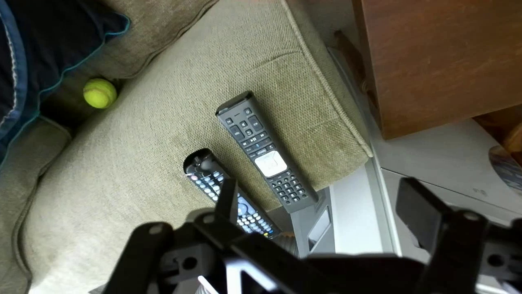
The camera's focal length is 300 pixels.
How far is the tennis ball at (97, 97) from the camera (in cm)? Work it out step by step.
Actual span ≈ 6.4 cm
Edges: (93, 107), (106, 80)
Apparent span = √((106 - 93)² + (107 - 80)²) = 30 px
Distance from the camera = focal length × actual span / apparent span = 300 × 6.4 / 30 = 64.0 cm
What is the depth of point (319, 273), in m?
0.077
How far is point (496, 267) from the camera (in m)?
0.114
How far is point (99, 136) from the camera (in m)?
0.526
